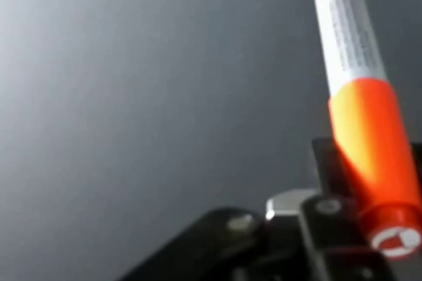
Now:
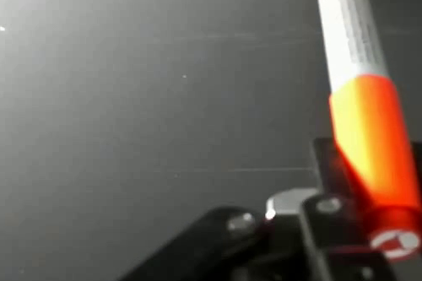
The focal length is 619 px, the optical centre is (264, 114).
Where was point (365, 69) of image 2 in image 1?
moved
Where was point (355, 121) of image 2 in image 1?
moved
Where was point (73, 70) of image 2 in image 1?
out of view
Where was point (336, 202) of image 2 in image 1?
on the gripper
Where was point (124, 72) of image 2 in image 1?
out of view
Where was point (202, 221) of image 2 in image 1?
on the gripper
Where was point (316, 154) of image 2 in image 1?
on the gripper
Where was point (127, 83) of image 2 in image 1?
out of view
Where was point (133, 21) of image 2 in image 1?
out of view
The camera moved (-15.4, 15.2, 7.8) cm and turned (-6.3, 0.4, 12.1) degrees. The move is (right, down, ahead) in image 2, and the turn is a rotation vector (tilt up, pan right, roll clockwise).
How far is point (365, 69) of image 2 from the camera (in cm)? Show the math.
In image 1: it moved, so can't triangulate
Depth by eye ≈ 17.7 cm
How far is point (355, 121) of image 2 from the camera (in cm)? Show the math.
In image 1: it moved, so can't triangulate
Depth by eye ≈ 16.4 cm
